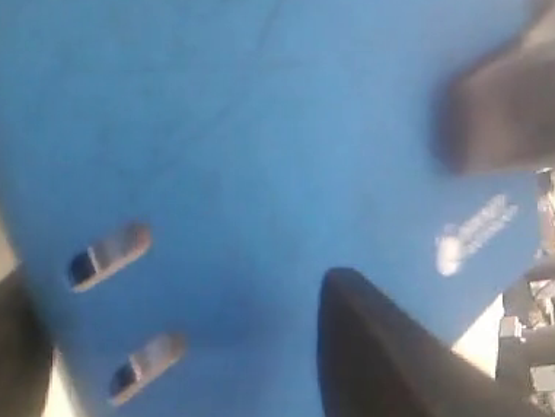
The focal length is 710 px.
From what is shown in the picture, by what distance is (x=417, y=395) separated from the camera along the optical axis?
85 millimetres

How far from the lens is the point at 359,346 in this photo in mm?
105

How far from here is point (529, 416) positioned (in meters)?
0.080

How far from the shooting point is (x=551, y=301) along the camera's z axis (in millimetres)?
1627

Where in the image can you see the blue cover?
[226,105]

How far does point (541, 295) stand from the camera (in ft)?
5.386

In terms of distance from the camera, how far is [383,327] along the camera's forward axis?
0.100 meters

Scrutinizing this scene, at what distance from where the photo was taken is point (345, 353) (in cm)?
11.1

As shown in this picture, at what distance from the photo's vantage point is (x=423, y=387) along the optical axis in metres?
0.085
